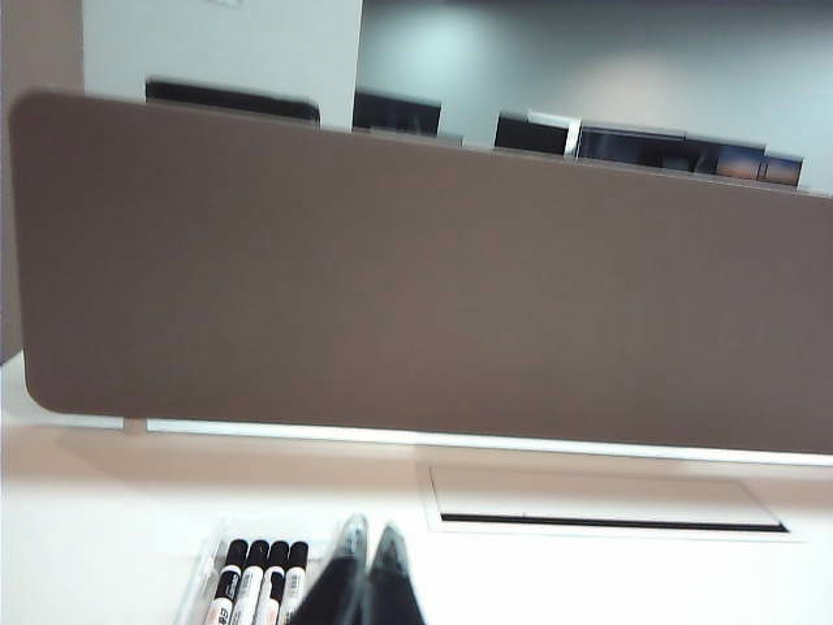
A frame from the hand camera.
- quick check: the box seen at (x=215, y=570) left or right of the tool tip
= left
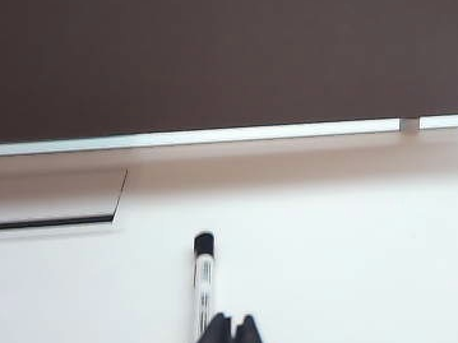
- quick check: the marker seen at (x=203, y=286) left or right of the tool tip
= left
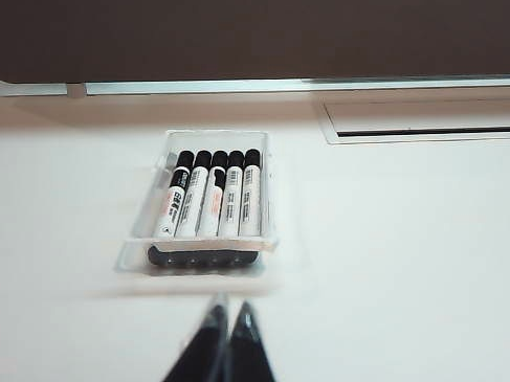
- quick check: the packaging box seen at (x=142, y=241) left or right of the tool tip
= left
